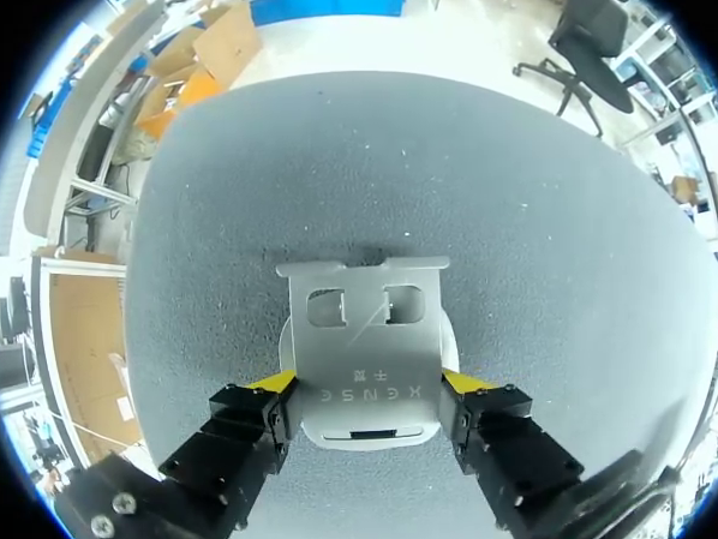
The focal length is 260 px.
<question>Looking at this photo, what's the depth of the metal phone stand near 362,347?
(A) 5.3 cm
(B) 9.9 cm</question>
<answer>B</answer>
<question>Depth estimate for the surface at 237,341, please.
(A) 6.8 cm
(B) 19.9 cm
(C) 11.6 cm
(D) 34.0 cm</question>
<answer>C</answer>
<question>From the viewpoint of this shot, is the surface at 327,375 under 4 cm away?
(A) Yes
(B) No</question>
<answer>B</answer>
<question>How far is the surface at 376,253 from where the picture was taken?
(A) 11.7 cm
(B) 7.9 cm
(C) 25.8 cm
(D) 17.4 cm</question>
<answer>A</answer>
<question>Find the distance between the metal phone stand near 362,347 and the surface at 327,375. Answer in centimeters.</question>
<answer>1.9 cm</answer>
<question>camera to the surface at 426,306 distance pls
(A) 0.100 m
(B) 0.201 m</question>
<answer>A</answer>
